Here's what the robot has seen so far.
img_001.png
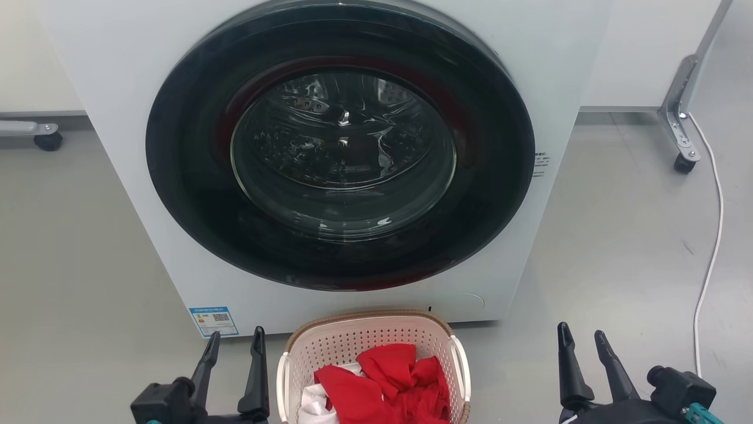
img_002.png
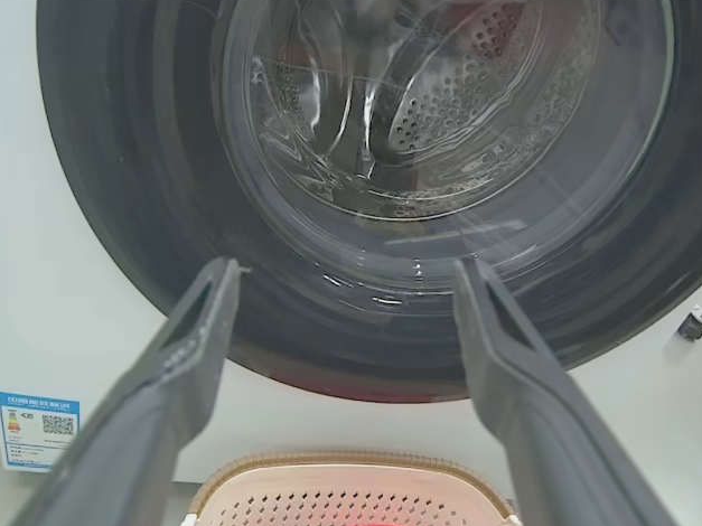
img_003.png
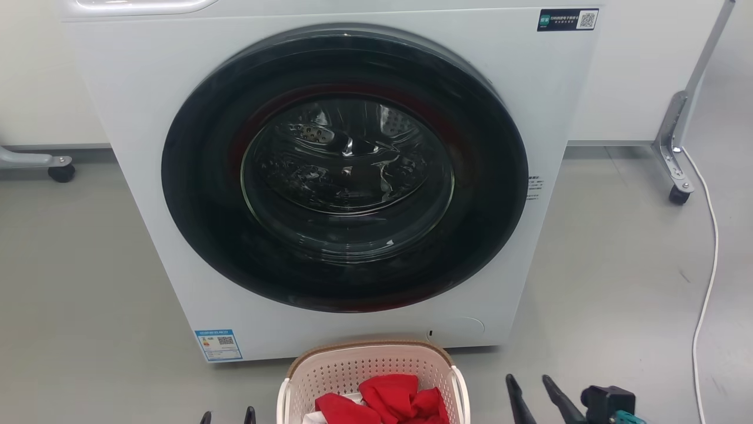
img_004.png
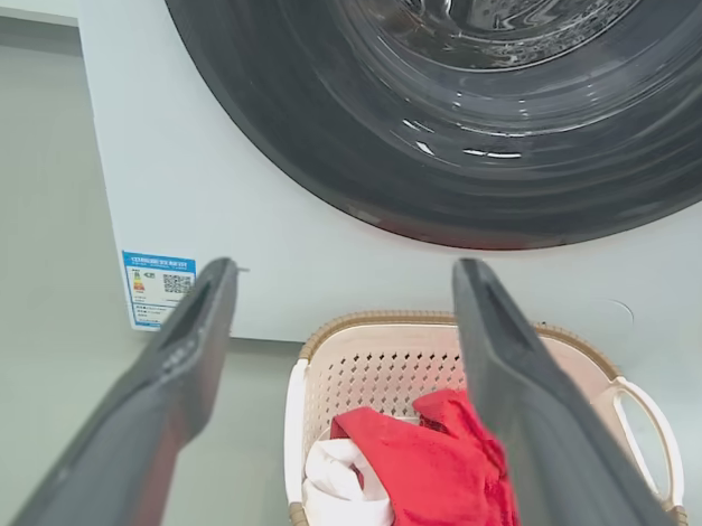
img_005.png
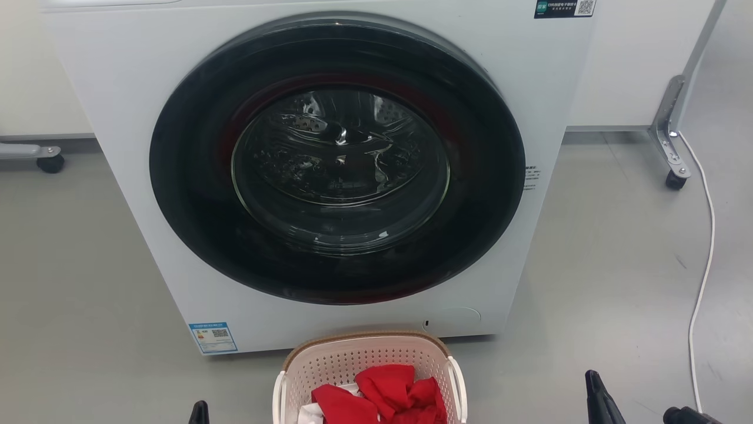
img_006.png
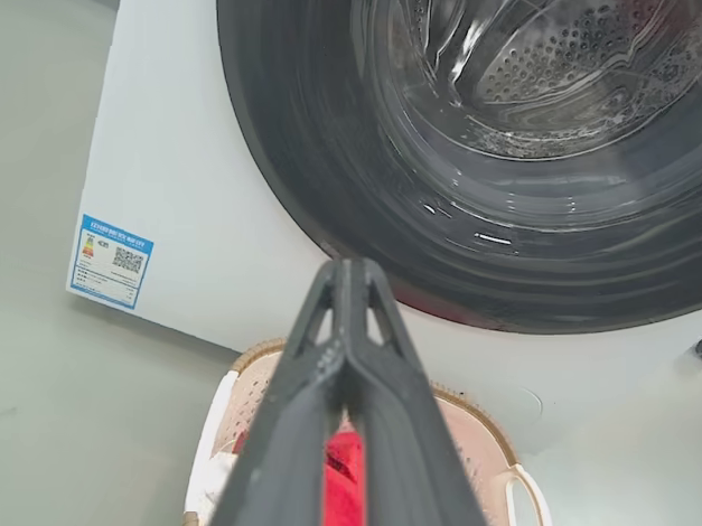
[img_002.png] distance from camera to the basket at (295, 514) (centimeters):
52.0
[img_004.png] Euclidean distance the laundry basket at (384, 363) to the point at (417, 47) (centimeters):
29.3
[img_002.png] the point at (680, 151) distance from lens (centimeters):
38.8
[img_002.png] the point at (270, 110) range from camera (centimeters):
38.3
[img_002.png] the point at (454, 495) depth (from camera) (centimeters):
53.6
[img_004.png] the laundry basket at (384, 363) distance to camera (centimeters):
54.2
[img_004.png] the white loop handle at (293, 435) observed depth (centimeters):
42.1
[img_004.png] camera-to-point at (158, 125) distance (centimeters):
42.5
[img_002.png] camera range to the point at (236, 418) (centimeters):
51.8
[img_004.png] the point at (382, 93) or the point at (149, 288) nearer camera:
point at (382, 93)
